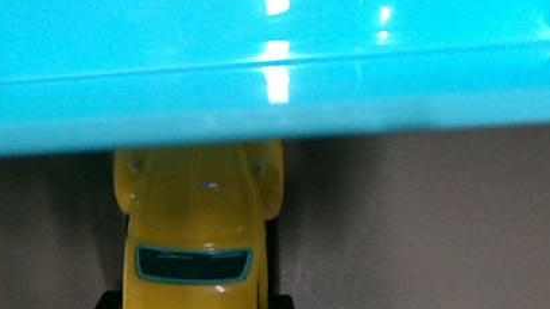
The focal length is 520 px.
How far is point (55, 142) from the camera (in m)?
0.149
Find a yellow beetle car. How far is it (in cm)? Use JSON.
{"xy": [200, 203], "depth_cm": 13.5}
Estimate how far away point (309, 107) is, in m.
0.146
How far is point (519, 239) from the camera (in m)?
0.166
